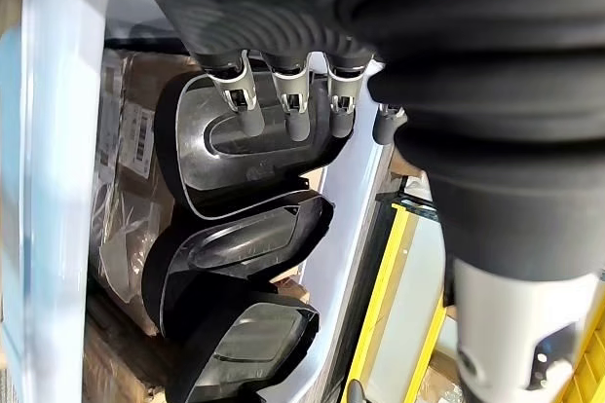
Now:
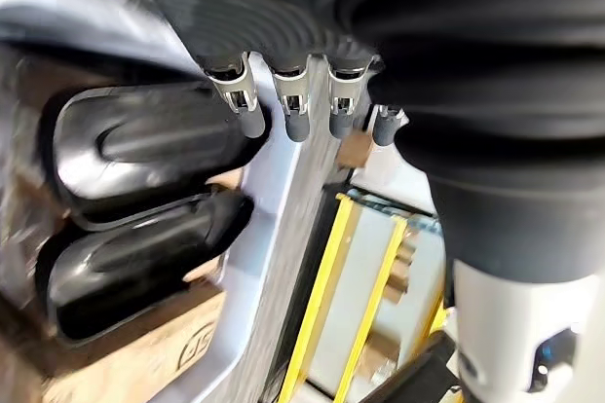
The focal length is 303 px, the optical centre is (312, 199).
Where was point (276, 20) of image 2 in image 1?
on the gripper
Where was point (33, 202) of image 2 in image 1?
[137, 198]
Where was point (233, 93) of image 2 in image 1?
on the gripper
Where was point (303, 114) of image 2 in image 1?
on the gripper
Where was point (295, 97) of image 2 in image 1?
on the gripper
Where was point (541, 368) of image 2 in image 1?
on the gripper
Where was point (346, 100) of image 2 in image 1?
on the gripper
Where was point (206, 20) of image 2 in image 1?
on the gripper
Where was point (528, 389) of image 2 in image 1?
on the gripper
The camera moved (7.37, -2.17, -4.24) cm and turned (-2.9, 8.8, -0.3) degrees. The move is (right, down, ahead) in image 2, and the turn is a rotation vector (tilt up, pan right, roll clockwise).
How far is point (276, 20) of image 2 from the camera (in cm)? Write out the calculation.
Same point in image 1: it moves with the camera, so can't triangulate
Depth ≈ 7.7 cm
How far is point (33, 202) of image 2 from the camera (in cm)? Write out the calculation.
Same point in image 1: (137, 198)
Lens distortion: small
Corrected for the turn = (137, 198) rotated by (2.9, -8.8, 0.3) degrees = (68, 180)
Shift in x = 68 - 33 = 35 px
Pixels from centre = 68 - 312 = -244 px
Depth = (focal length × move right - pixels from centre × move ahead) / shift = (303 × 7.37 - (-244) × (-4.24)) / 35 = (2233.11 - 1034.56) / 35 = 1198.55 / 35 = 34.2 cm
